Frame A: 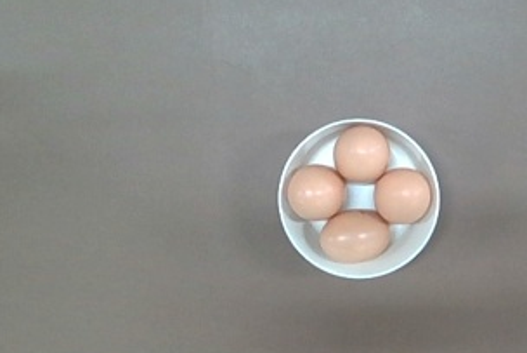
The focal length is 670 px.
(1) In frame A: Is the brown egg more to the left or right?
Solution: right
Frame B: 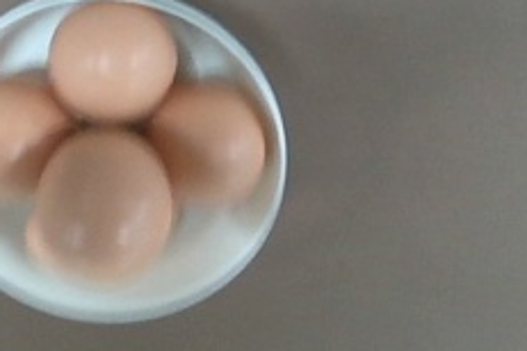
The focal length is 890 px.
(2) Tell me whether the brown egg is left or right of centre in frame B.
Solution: left
